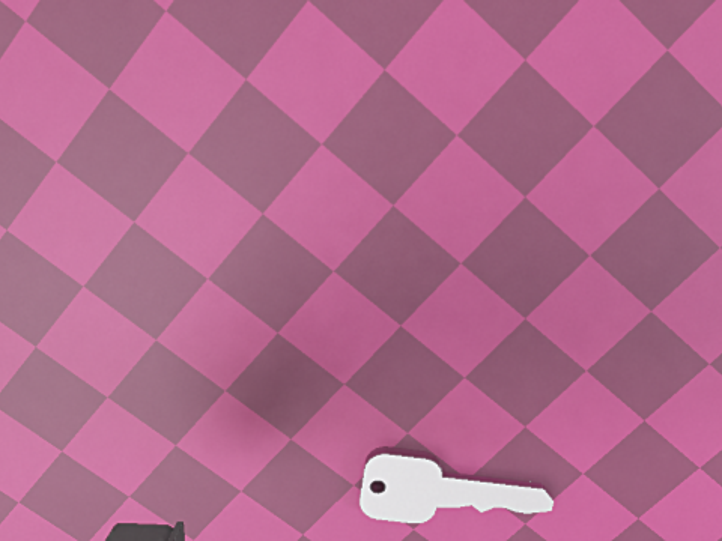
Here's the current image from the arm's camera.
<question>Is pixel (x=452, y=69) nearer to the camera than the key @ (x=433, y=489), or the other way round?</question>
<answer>Pixel (x=452, y=69).</answer>
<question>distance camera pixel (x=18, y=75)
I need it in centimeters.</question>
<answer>14.4 centimeters.</answer>
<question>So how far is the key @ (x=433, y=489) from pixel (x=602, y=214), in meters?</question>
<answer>0.075 meters.</answer>
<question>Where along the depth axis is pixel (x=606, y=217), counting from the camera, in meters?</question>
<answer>0.150 meters.</answer>
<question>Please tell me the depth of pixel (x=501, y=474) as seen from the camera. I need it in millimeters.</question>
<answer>172 millimeters.</answer>
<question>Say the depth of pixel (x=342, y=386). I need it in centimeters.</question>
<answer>16.5 centimeters.</answer>
